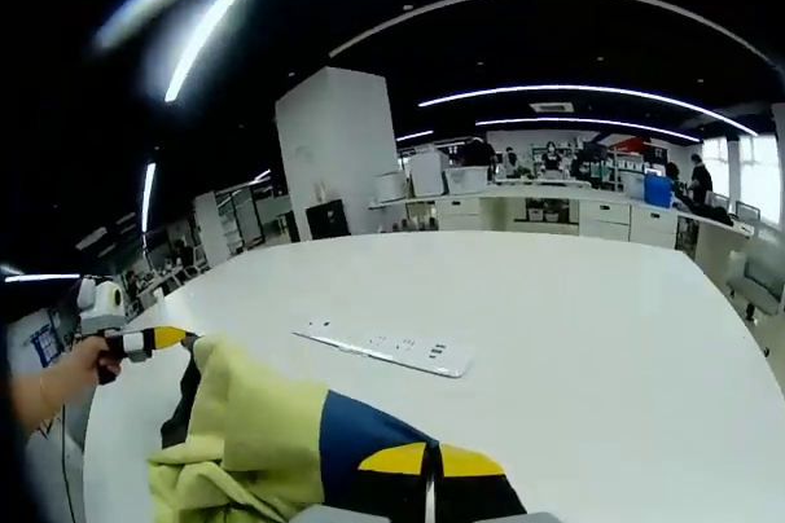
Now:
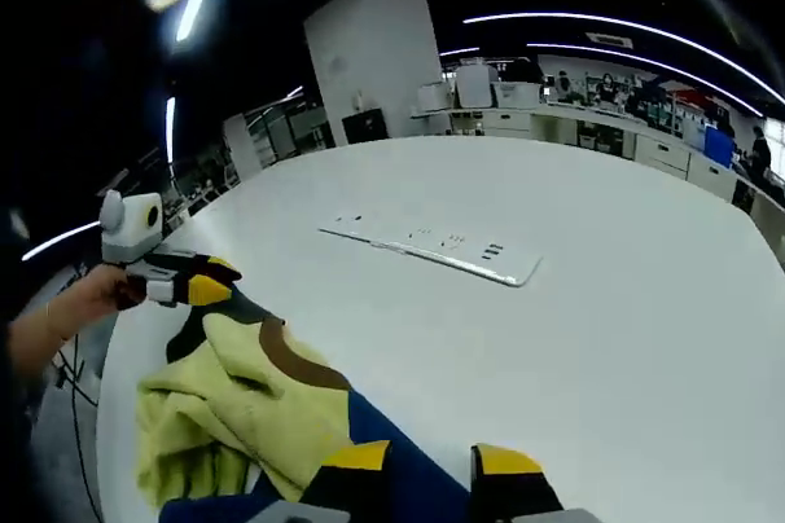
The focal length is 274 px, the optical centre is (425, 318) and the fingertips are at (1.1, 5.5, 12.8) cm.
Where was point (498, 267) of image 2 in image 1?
[441, 363]
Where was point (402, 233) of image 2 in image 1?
[364, 339]
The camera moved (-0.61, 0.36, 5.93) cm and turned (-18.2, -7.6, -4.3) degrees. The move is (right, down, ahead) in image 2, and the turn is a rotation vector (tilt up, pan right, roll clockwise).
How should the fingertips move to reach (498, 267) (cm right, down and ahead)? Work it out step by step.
Same point in image 1: (441, 363)
Lens distortion: too large to triangulate
Depth by eye: about 22.9 cm
Right of the camera: about 6.3 cm
Down from the camera: about -4.4 cm
Offset = (right, down, depth) - fingertips = (6.3, -4.4, 22.9) - (1.1, 5.5, 12.8) = (5.2, -9.9, 10.1) cm
Would the fingertips close on that exact spot? no
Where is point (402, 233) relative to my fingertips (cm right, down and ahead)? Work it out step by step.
Same point in image 1: (364, 339)
Lens distortion: too large to triangulate
Depth by eye: about 29.9 cm
Right of the camera: about -2.6 cm
Down from the camera: about -9.6 cm
Offset = (right, down, depth) - fingertips = (-2.6, -9.6, 29.9) - (1.1, 5.5, 12.8) = (-3.7, -15.1, 17.1) cm
Would the fingertips close on that exact spot? no
